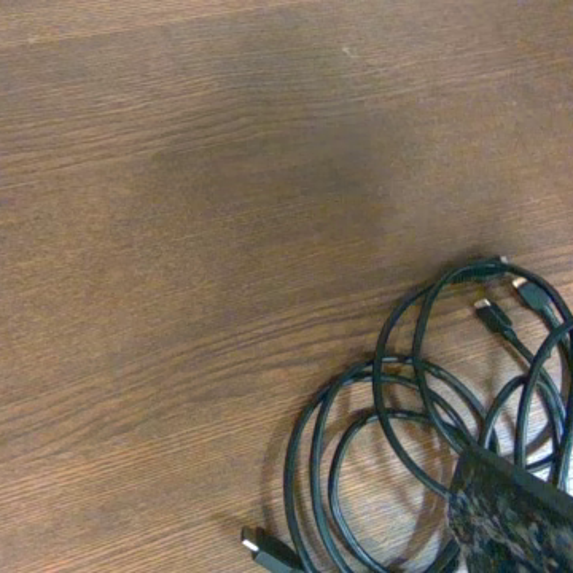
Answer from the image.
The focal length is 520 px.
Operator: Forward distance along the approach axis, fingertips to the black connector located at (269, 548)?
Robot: 5.0 in ahead.
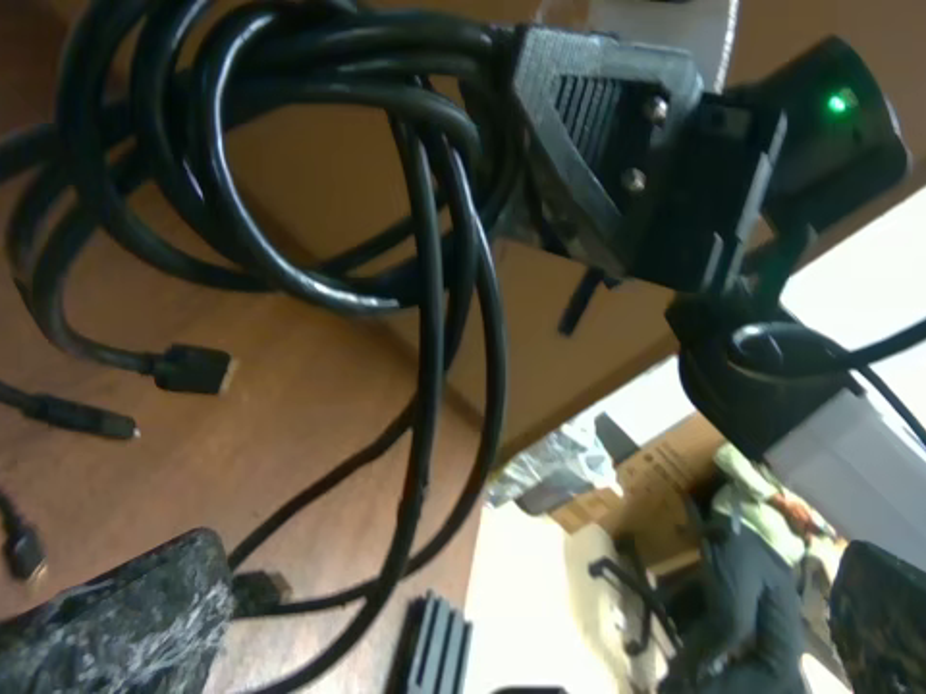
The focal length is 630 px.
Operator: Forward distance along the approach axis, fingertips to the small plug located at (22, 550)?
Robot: 8.1 in ahead.
